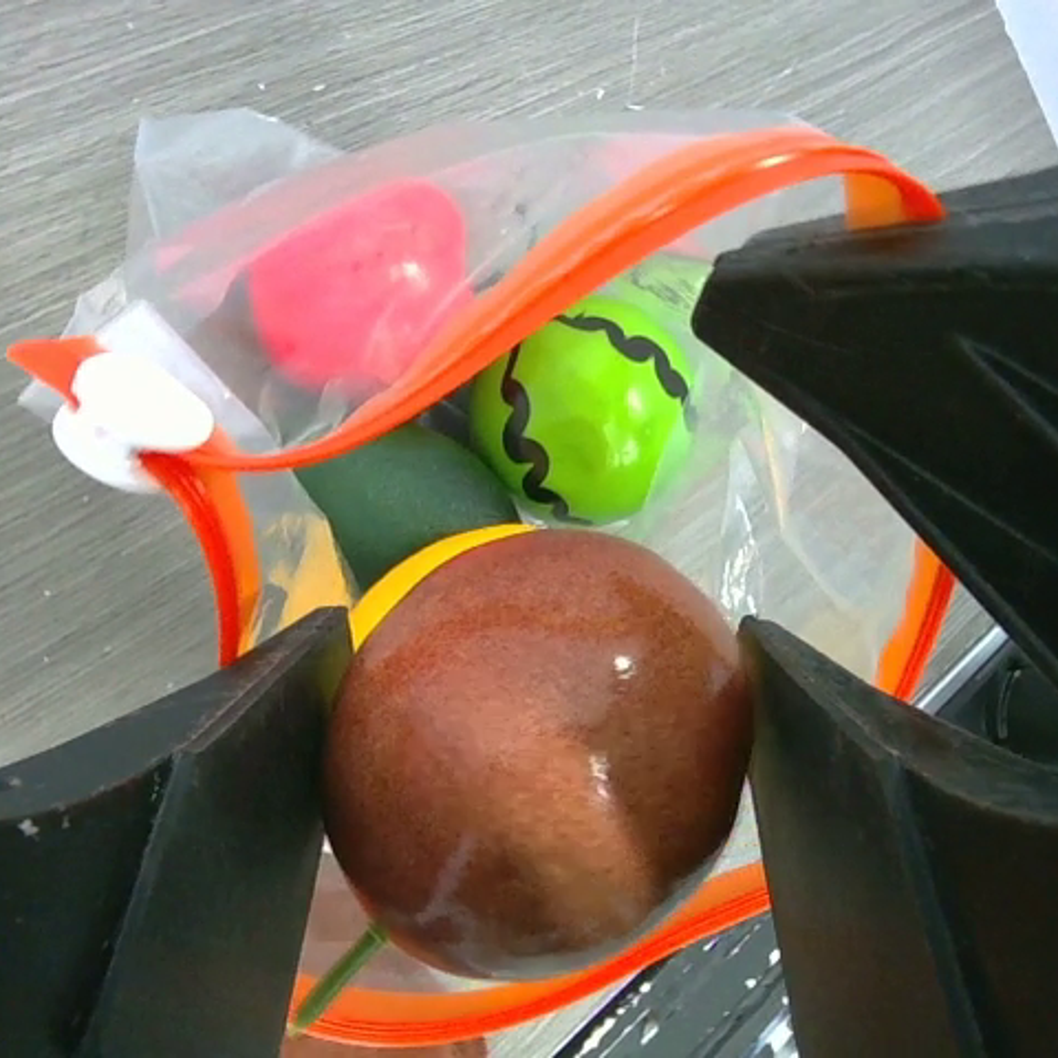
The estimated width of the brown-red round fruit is fifty-six millimetres.
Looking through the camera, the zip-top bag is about three hundred thirteen millimetres away.
